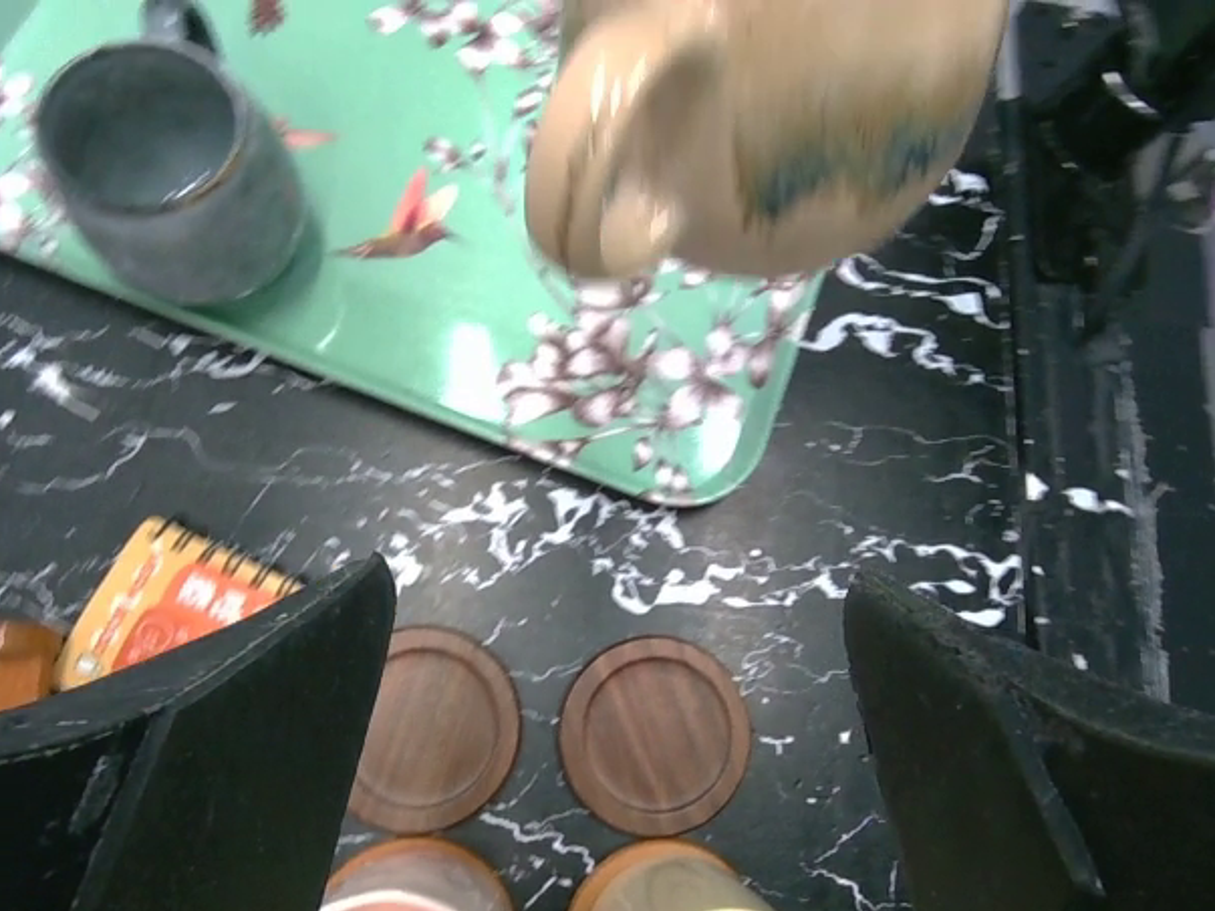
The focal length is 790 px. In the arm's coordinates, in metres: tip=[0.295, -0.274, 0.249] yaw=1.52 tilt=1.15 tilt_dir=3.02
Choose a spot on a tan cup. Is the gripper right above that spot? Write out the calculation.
Tan cup: pixel (663, 905)
Where the gripper would land: (543, 660)
Error right in the picture ≈ 0.041 m
Error up in the picture ≈ -0.090 m
Picture right, in the arm's axes = (cos(yaw), sin(yaw)) = (cos(1.52), sin(1.52)) = (0.051, 0.999)
Picture up, in the arm's axes = (-sin(yaw), cos(yaw)) = (-0.999, 0.051)
Move = error right · picture right + error up · picture up = 0.041 · (0.051, 0.999) + (-0.090) · (-0.999, 0.051) = (0.092, 0.036) m
Goal = tip + move = (0.295, -0.274) + (0.092, 0.036) = (0.387, -0.238) m
Distance to move = √(0.092² + 0.036²) = 0.099 m
Lined up (within 0.02 m)? 0.099 ≥ 0.02, so no
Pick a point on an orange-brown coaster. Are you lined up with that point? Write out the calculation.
Orange-brown coaster: pixel (653, 734)
Where the gripper would land: (543, 660)
Error right in the picture ≈ 0.052 m
Error up in the picture ≈ -0.033 m
Picture right, in the arm's axes = (cos(yaw), sin(yaw)) = (cos(1.52), sin(1.52)) = (0.051, 0.999)
Picture up, in the arm's axes = (-sin(yaw), cos(yaw)) = (-0.999, 0.051)
Move = error right · picture right + error up · picture up = 0.052 · (0.051, 0.999) + (-0.033) · (-0.999, 0.051) = (0.036, 0.050) m
Goal = tip + move = (0.295, -0.274) + (0.036, 0.050) = (0.331, -0.224) m
Distance to move = √(0.036² + 0.050²) = 0.062 m
Lined up (within 0.02 m)? 0.062 ≥ 0.02, so no
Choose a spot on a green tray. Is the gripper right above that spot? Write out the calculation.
Green tray: pixel (645, 383)
Where the gripper would land: (543, 660)
Error right in the picture ≈ 0.047 m
Error up in the picture ≈ 0.139 m
Picture right, in the arm's axes = (cos(yaw), sin(yaw)) = (cos(1.52), sin(1.52)) = (0.051, 0.999)
Picture up, in the arm's axes = (-sin(yaw), cos(yaw)) = (-0.999, 0.051)
Move = error right · picture right + error up · picture up = 0.047 · (0.051, 0.999) + 0.139 · (-0.999, 0.051) = (-0.136, 0.054) m
Goal = tip + move = (0.295, -0.274) + (-0.136, 0.054) = (0.159, -0.220) m
Distance to move = √((-0.136)² + 0.054²) = 0.146 m
Lined up (within 0.02 m)? 0.146 ≥ 0.02, so no
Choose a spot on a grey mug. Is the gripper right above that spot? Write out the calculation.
Grey mug: pixel (170, 170)
Where the gripper would land: (543, 660)
Error right in the picture ≈ -0.189 m
Error up in the picture ≈ 0.224 m
Picture right, in the arm's axes = (cos(yaw), sin(yaw)) = (cos(1.52), sin(1.52)) = (0.051, 0.999)
Picture up, in the arm's axes = (-sin(yaw), cos(yaw)) = (-0.999, 0.051)
Move = error right · picture right + error up · picture up = -0.189 · (0.051, 0.999) + 0.224 · (-0.999, 0.051) = (-0.233, -0.177) m
Goal = tip + move = (0.295, -0.274) + (-0.233, -0.177) = (0.062, -0.451) m
Distance to move = √((-0.233)² + (-0.177)²) = 0.293 m
Lined up (within 0.02 m)? 0.293 ≥ 0.02, so no
